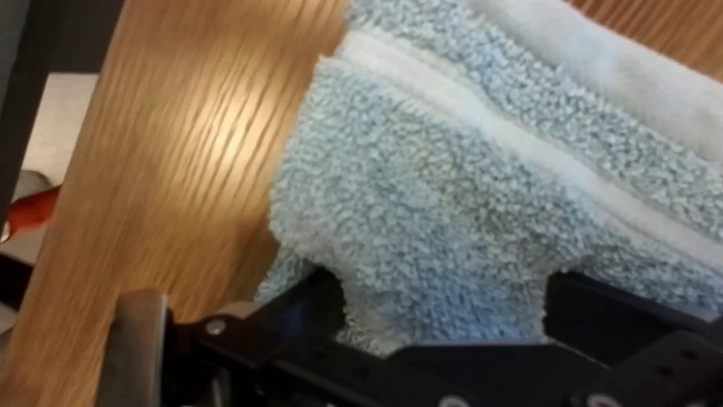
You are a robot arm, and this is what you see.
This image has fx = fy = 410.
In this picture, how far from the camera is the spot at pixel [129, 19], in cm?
12.4 cm.
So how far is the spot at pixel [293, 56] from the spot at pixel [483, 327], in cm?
Estimated: 10.4 cm.
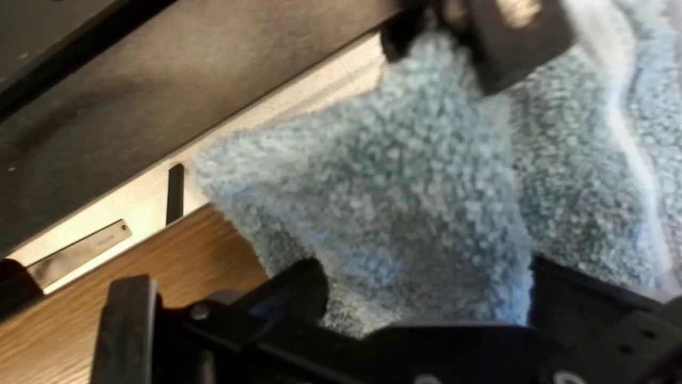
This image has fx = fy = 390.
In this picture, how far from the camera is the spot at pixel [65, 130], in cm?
13.0 cm.
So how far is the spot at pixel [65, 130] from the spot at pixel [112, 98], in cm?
Estimated: 2.0 cm.
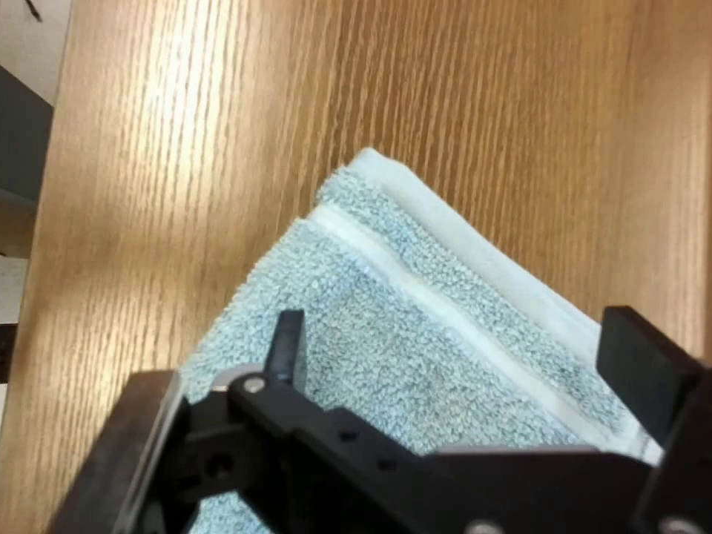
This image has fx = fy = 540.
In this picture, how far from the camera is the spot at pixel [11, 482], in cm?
20.1 cm.
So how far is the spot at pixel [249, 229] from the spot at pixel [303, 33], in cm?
Estimated: 8.4 cm.
